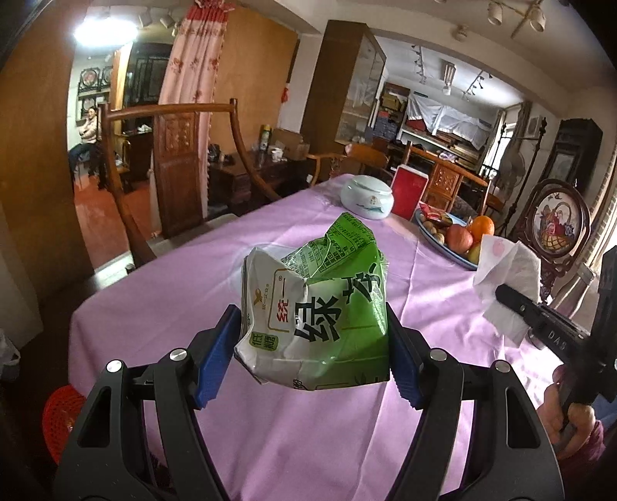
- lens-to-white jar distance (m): 0.55
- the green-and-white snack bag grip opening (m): 0.06
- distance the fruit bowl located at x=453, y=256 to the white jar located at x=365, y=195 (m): 0.27
